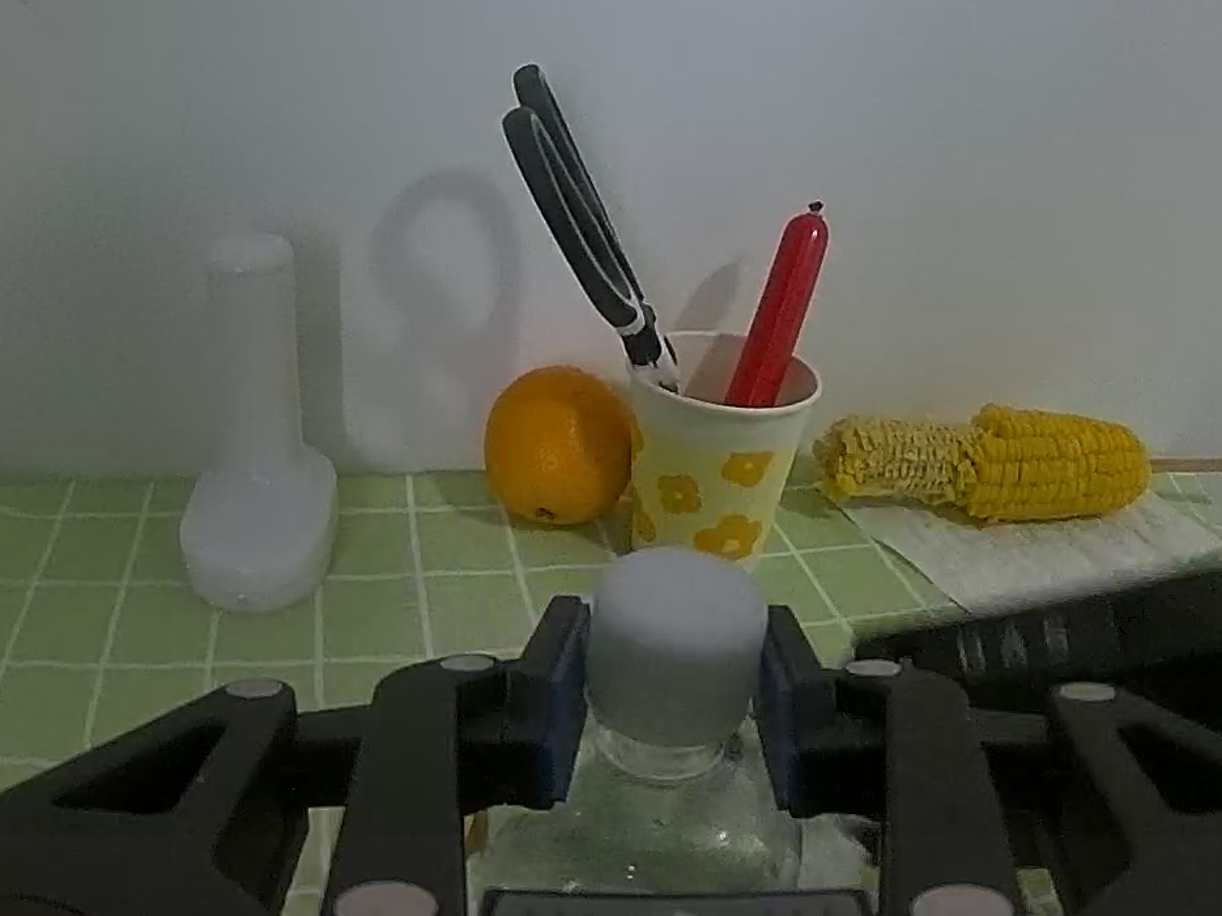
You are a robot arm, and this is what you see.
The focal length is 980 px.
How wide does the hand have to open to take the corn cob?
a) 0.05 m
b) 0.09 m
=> a
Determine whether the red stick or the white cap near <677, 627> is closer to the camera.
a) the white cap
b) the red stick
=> a
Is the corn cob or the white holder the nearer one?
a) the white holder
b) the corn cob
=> a
